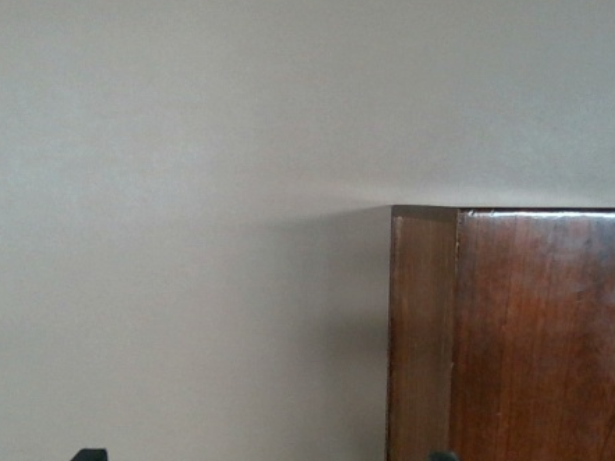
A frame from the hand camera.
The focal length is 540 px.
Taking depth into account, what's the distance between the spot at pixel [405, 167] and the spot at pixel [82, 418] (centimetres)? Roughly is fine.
45 centimetres.
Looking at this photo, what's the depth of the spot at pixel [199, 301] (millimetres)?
586 millimetres.
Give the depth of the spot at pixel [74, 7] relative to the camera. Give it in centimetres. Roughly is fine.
56 centimetres.
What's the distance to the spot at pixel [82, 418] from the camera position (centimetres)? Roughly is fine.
58 centimetres.
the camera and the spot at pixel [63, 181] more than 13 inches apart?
Yes.
